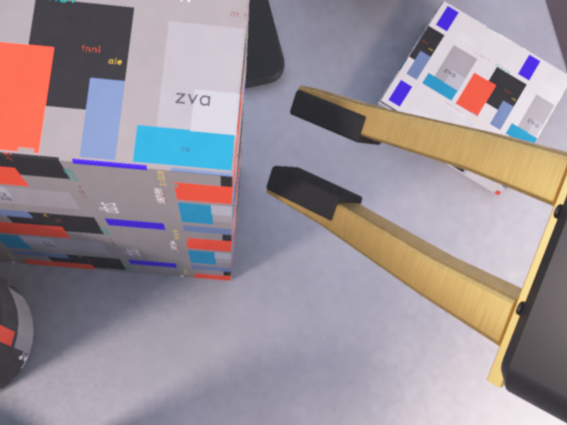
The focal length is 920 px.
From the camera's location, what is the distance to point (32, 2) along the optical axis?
30.5cm

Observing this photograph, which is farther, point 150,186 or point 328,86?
point 328,86

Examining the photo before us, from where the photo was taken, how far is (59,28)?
0.304 m

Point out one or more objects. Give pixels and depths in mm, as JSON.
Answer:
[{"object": "box", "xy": [476, 82], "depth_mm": 504}]

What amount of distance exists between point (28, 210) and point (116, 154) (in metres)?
0.088

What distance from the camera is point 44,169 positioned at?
30.5 cm

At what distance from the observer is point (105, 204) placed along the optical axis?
13.67 inches

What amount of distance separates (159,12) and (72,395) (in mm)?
245

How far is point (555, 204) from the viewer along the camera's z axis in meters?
0.297

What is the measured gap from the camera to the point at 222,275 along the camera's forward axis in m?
0.481

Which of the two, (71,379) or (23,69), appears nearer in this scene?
(23,69)

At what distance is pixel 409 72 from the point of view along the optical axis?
1.650 ft

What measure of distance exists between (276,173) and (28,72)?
108 mm

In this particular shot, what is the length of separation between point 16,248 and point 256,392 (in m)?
0.144

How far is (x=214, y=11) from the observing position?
12.14 inches

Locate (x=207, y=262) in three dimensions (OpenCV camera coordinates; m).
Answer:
(-0.037, 0.025, 0.449)

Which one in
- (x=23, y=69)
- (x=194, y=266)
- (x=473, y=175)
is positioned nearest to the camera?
(x=23, y=69)

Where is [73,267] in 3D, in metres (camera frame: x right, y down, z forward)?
(-0.112, 0.030, 0.492)
